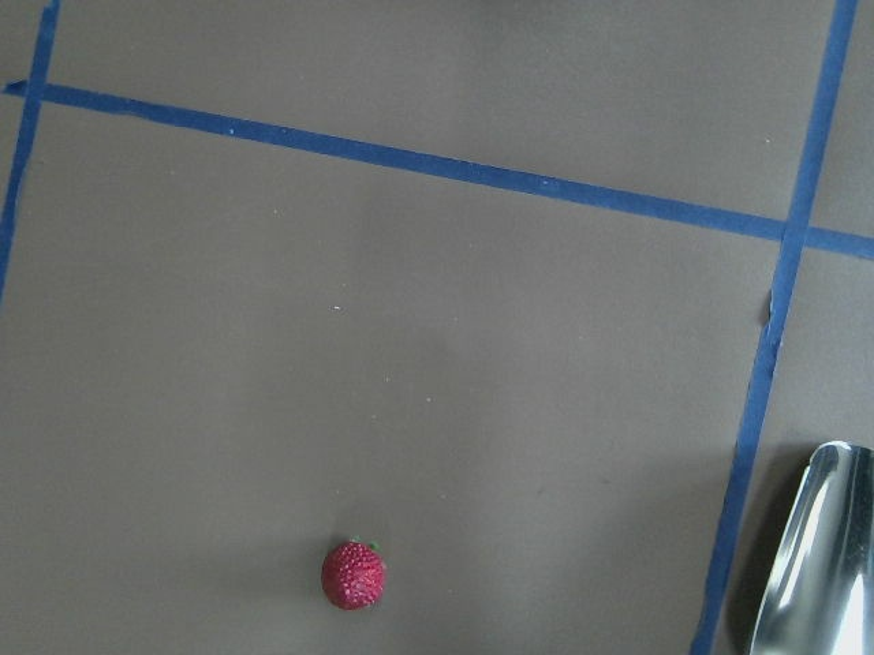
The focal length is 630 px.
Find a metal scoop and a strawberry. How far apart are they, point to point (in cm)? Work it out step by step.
Metal scoop: pixel (817, 603), depth ≈ 28.6 cm
Strawberry: pixel (353, 569), depth ≈ 30.3 cm
Offset in the image plane ≈ 21.4 cm
Depth offset = 30.3 − 28.6 = 1.7 cm
Distance = √(offset in the image plane² + depth offset²) = √(21.4² + 1.7²) = 21.5 cm
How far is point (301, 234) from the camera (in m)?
0.325
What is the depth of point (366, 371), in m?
0.323
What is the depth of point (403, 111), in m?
0.320
